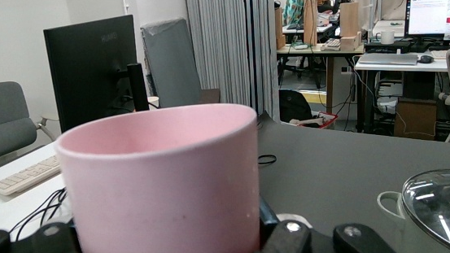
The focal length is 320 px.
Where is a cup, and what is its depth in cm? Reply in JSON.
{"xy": [165, 195], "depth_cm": 8.3}
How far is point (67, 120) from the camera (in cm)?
68.5
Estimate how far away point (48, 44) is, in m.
0.625
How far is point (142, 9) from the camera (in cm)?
218.6
